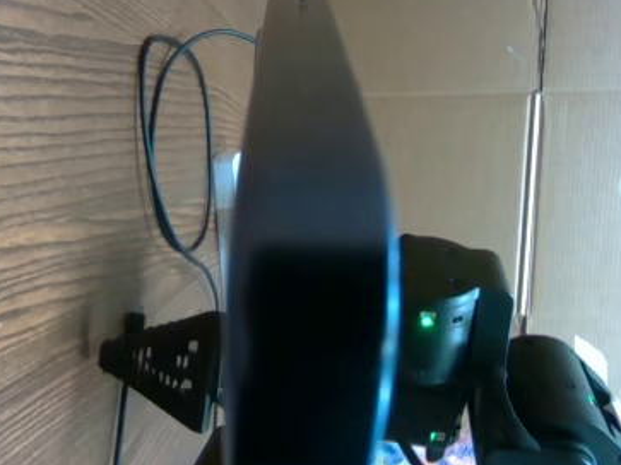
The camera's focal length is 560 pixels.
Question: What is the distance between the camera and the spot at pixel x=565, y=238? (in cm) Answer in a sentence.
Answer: From the viewpoint of this photo, the spot at pixel x=565, y=238 is 98.5 cm away.

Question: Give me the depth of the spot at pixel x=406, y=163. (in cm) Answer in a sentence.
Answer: The camera sees the spot at pixel x=406, y=163 at a depth of 99.4 cm.

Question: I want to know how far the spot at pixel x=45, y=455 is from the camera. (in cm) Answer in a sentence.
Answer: In this image, the depth of the spot at pixel x=45, y=455 is roughly 27.5 cm.

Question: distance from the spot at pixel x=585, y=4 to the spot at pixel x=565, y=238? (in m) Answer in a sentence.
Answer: The spot at pixel x=585, y=4 and the spot at pixel x=565, y=238 are 0.381 m apart.

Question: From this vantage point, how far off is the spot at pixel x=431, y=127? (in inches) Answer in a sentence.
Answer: The range from the camera to the spot at pixel x=431, y=127 is 38.8 in.

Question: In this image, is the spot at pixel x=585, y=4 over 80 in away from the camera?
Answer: no

